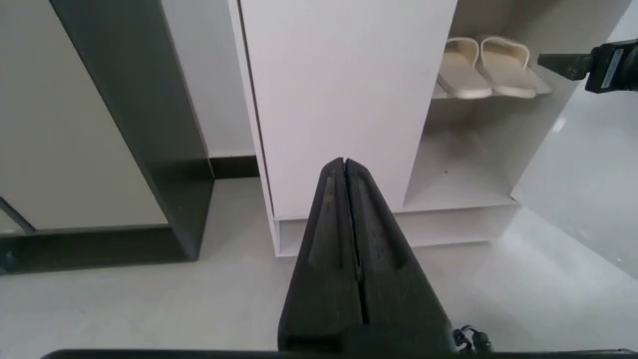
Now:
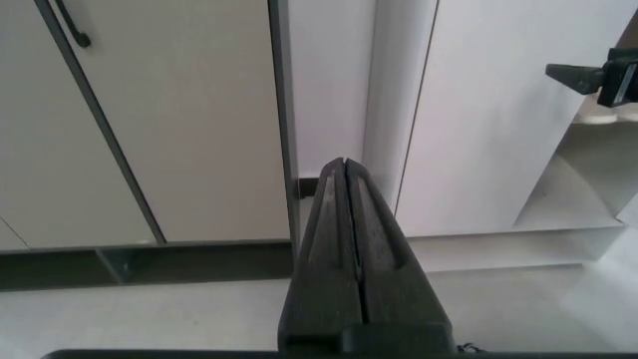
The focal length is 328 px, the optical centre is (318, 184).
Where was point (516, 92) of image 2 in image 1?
[361, 65]
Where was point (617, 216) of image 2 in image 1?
[510, 195]
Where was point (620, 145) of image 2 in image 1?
[515, 120]
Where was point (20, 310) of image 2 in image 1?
out of view
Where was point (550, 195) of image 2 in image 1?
[452, 173]
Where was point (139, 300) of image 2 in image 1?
[25, 289]
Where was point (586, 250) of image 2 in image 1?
[489, 228]
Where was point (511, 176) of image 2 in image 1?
[385, 155]
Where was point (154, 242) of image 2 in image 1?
[20, 231]
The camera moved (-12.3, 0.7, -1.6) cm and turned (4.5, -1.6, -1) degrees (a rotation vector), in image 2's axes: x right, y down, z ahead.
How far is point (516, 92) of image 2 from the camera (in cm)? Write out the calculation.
In image 1: (361, 65)
Lens distortion: small
Without the rotation = (361, 65) rotated by (-4.5, 1.6, 1) degrees = (371, 94)
Disparity in x = 371 - 516 = -145 px
Pixels from centre = 371 - 318 = 53 px
Depth = (focal length * move right - pixels from centre * move ahead) / disparity = (328 * (-12.3) - 53 * (-1.6)) / (-145) = (-4034.4 - (-84.8)) / (-145) = -3949.6 / (-145) = 27.2 cm
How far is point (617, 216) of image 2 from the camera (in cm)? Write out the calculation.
In image 1: (510, 195)
Lens distortion: small
Without the rotation = (510, 195) rotated by (-4.5, 1.6, 1) degrees = (523, 225)
Disparity in x = 523 - 617 = -94 px
Pixels from centre = 523 - 318 = 205 px
Depth = (focal length * move right - pixels from centre * move ahead) / disparity = (328 * (-12.3) - 205 * (-1.6)) / (-94) = (-4034.4 - (-328)) / (-94) = -3706.4 / (-94) = 39.4 cm
